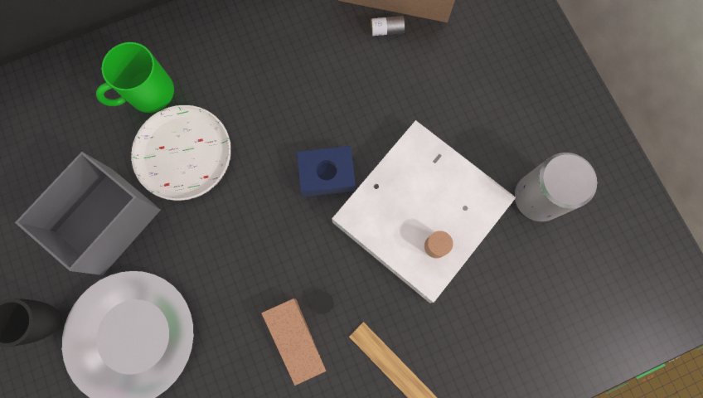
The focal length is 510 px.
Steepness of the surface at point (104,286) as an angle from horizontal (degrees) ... 26 deg
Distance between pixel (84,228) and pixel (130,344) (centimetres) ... 18.3 cm
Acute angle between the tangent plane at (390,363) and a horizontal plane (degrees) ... 0 deg
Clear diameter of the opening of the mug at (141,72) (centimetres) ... 6.8 cm
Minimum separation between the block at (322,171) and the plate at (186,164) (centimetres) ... 10.0 cm
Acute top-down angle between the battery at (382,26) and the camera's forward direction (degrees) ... 85 deg
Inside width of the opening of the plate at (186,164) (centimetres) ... 14.1 cm
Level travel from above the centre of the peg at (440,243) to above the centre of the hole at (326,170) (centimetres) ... 18.8 cm
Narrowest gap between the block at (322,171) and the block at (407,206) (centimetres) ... 0.5 cm
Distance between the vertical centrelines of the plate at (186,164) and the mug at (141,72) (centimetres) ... 12.0 cm
